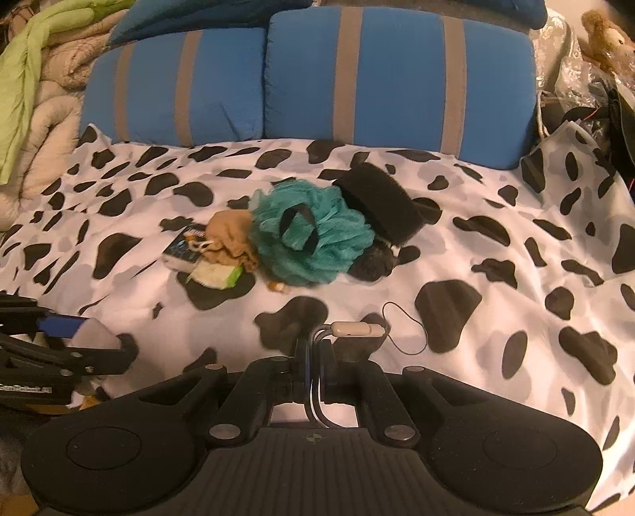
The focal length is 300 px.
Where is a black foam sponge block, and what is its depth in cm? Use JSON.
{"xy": [369, 190], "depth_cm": 28.0}
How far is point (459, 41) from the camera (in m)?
0.390
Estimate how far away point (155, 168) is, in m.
0.605
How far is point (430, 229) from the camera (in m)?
0.372
